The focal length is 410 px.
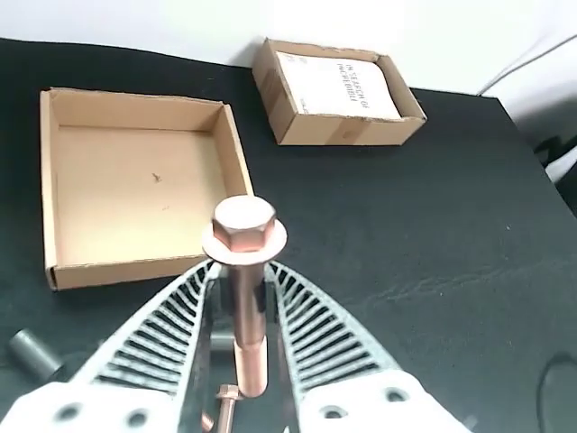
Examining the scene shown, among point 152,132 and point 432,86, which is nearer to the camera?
point 152,132

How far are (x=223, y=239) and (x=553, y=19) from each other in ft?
2.150

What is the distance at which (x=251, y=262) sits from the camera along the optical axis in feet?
0.350

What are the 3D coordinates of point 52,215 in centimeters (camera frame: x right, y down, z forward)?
(-15.0, 0.3, 27.1)

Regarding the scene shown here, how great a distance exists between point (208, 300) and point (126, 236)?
22.3cm

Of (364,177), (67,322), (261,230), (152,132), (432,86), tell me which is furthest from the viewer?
(432,86)

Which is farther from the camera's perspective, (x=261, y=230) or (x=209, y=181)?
(x=209, y=181)

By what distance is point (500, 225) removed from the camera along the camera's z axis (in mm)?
529

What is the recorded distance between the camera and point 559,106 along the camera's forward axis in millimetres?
807

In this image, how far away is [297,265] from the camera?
375 millimetres

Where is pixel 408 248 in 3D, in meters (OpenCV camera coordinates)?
(0.138, 0.042, 0.443)

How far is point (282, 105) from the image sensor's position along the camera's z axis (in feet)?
1.374

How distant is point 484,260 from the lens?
48.2cm

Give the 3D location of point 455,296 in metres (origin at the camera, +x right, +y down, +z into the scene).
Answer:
(0.185, 0.091, 0.435)

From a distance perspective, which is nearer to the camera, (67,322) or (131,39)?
(67,322)

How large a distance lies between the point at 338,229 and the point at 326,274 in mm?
56

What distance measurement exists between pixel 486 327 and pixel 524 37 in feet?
1.368

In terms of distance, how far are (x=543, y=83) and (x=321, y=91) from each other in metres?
0.499

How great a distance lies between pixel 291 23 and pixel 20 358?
1.263ft

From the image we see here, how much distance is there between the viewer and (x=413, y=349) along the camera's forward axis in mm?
380

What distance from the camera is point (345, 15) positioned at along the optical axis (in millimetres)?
451

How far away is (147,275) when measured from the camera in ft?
0.973

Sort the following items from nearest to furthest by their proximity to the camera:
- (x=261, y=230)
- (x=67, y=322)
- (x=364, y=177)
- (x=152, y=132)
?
1. (x=261, y=230)
2. (x=67, y=322)
3. (x=152, y=132)
4. (x=364, y=177)
